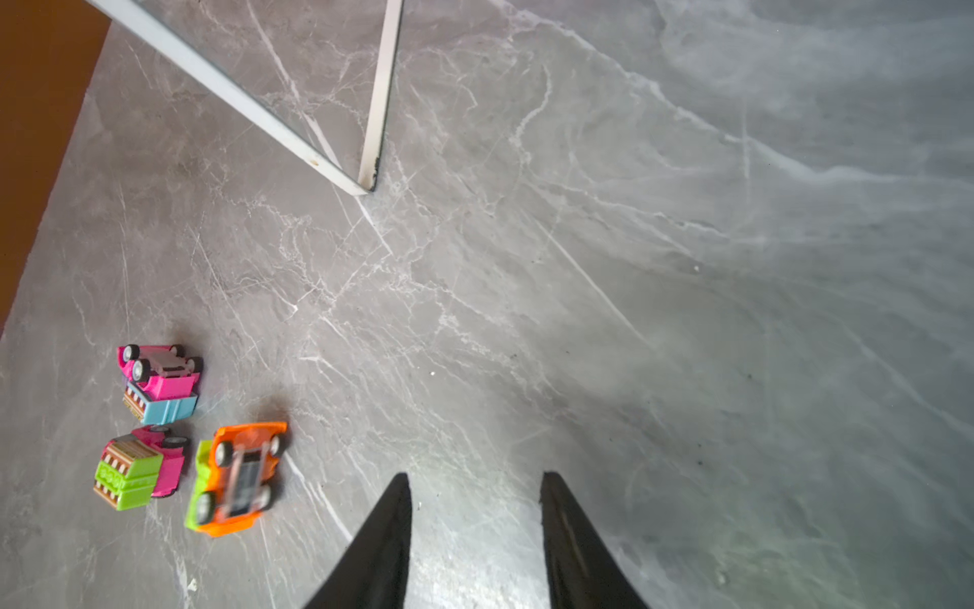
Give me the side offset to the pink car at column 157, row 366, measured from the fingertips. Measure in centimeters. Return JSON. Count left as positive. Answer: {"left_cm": 19}
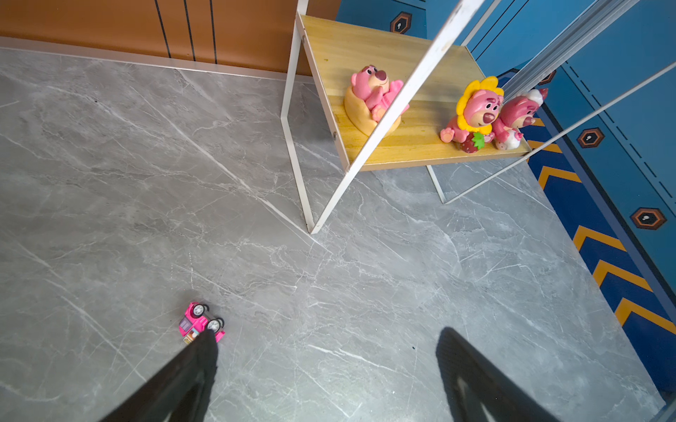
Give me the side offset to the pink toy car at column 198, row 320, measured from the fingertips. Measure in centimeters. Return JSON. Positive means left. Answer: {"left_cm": 13}
